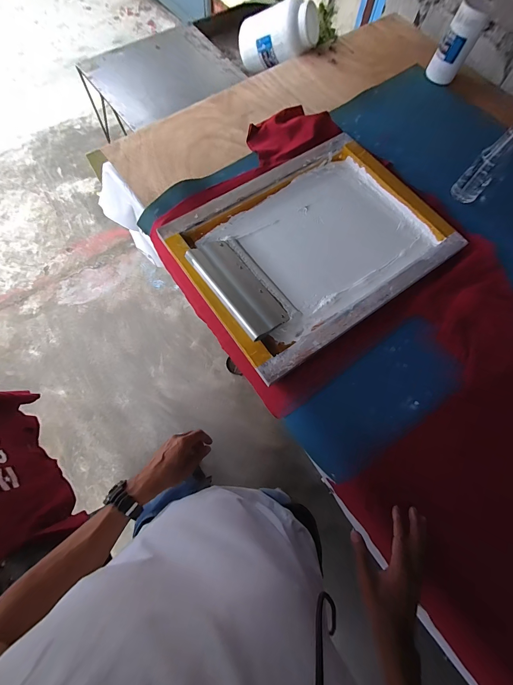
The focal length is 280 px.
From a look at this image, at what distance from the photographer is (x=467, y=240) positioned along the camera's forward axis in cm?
70.2

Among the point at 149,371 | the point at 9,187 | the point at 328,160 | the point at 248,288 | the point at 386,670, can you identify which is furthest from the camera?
the point at 9,187

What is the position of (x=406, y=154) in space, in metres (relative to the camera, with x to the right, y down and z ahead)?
(0.433, -0.543, 0.817)

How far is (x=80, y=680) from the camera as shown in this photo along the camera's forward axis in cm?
17.3

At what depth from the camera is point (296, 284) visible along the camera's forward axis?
68.3cm

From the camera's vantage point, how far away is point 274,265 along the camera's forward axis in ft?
2.284

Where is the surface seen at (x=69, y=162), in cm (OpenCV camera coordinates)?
(-132.3, -127.1, 200.1)

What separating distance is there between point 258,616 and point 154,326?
150.8cm

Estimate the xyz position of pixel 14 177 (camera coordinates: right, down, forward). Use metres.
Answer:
(-1.668, -1.134, 1.954)

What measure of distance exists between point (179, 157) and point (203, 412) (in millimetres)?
1129

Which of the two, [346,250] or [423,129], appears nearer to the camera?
[346,250]

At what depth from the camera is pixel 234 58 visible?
1.135m

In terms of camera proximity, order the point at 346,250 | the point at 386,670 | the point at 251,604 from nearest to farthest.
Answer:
the point at 251,604 < the point at 386,670 < the point at 346,250

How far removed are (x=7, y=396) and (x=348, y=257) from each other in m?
1.215

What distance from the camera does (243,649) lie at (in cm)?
20.5

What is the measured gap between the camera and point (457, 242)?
683 millimetres

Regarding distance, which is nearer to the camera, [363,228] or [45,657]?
[45,657]

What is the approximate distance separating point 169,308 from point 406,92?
1.375 meters

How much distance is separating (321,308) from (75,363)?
1433mm

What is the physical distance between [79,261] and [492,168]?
77.78 inches

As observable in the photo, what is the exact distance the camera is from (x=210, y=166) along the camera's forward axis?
2.680 ft

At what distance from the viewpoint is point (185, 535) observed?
0.362 m

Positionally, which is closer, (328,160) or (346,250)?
(346,250)
